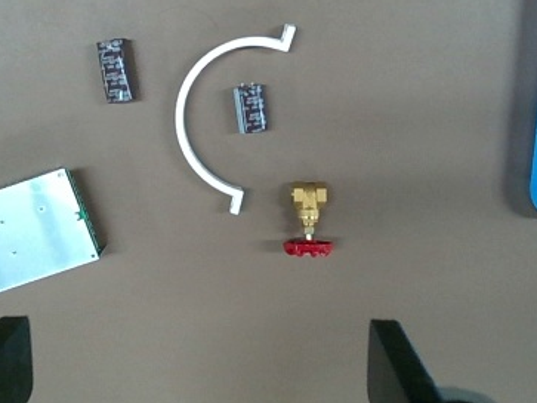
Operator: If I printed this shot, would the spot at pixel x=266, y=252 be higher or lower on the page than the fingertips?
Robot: higher
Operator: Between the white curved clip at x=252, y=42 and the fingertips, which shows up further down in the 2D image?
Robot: the fingertips
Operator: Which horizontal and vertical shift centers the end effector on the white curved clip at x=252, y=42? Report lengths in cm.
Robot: 2.6 centimetres right; 11.6 centimetres up
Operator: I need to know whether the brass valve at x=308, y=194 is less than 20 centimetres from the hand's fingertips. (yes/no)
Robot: no
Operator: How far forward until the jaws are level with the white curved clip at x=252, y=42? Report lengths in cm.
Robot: about 41.1 centimetres
